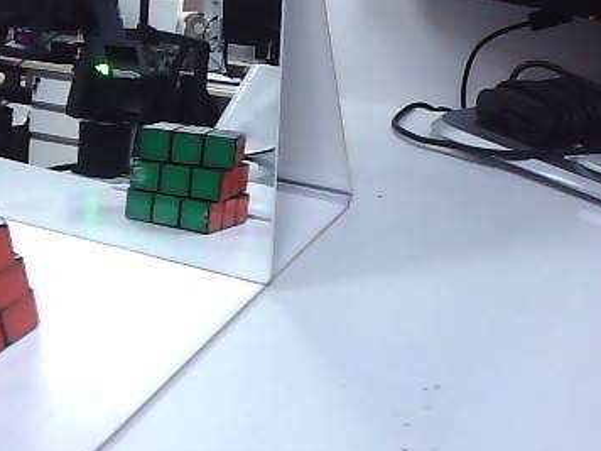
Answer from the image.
What's the as-the-crow-flies distance from the spot at (473, 142) to the spot at (242, 321)? Use meters. No need to be exact. -> 0.22 m.
The spot at (407, 142) nearer to the lens than the spot at (242, 321)? -> No.
Depth estimate for the spot at (458, 75), please. Use meters. No need to be exact. -> 0.62 m.
The spot at (473, 142) — depth? Use meters. No need to be exact. -> 0.48 m.
